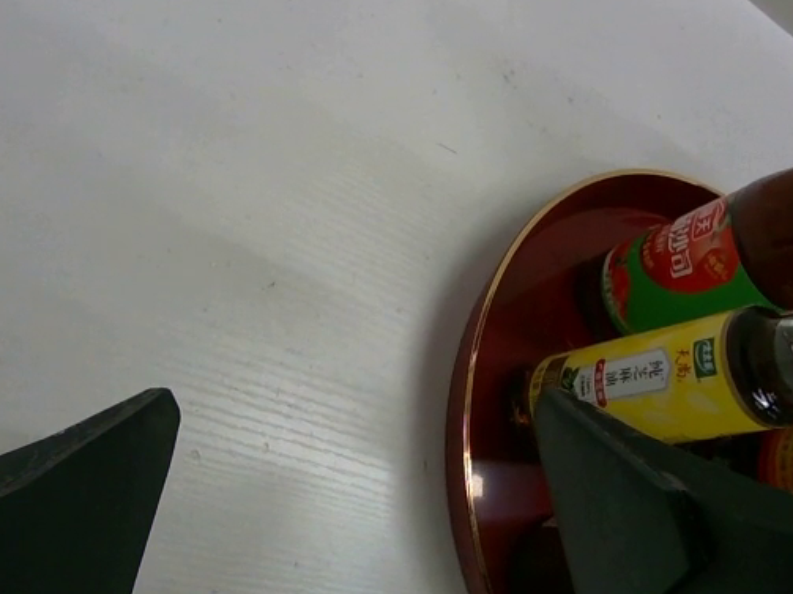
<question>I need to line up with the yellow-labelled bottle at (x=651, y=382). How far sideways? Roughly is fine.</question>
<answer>right: 4 in</answer>
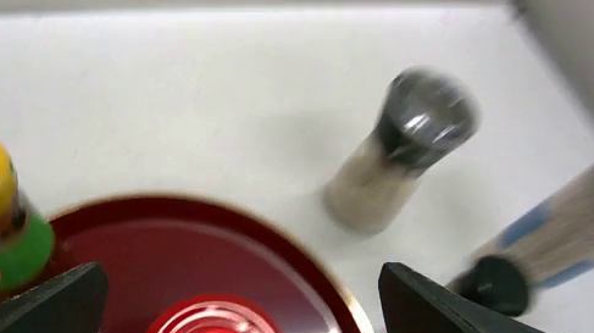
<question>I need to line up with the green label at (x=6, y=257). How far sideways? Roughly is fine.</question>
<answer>left: 4 in</answer>
